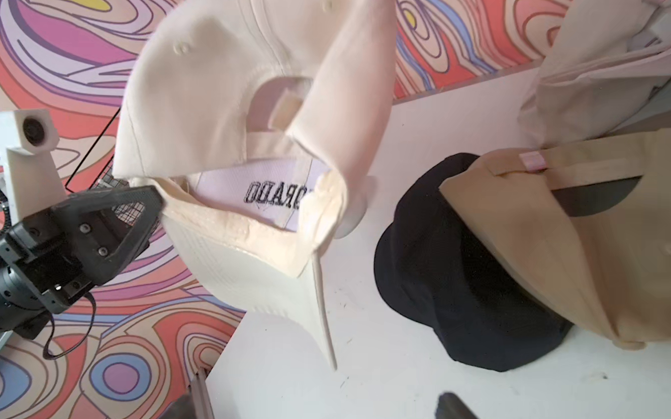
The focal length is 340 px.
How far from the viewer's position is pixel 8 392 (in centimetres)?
59.2

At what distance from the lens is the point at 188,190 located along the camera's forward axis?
0.261m

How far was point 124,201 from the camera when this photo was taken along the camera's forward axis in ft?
0.829

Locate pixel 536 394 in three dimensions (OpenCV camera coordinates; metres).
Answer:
(0.163, 0.141, 0.280)

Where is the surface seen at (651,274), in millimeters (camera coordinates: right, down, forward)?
(221, 43, 247)

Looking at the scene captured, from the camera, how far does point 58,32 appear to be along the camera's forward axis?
1.928ft

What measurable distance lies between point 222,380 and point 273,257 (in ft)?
1.813

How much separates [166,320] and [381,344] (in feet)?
1.740

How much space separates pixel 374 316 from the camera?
457mm

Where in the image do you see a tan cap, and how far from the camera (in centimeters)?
(636,231), 26.0 centimeters

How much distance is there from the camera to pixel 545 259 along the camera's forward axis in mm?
259

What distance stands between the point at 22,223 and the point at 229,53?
18.3 centimetres

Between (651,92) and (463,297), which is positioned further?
(651,92)

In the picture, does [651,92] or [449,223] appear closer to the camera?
[449,223]

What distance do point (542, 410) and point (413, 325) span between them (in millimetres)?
151

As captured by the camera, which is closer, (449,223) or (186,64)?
(186,64)

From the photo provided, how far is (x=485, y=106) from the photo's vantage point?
1.746 feet

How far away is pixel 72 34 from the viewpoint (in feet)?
1.967
